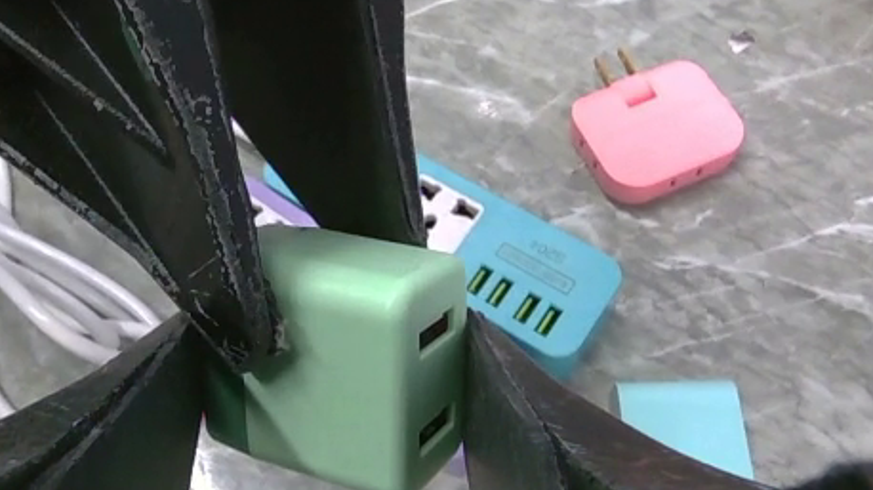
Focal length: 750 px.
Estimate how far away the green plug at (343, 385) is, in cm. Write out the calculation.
Physical size ≈ 4.2 cm
Endpoints: (316, 476), (388, 243)
Apparent size = √((388 - 316)² + (476 - 243)²) = 244 px
Distance from the camera = focal length · physical size / apparent size = 750 · 4.2 / 244 = 12.9 cm
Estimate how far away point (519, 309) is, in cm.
29.1
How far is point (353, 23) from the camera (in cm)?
13.0
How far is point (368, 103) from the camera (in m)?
0.133
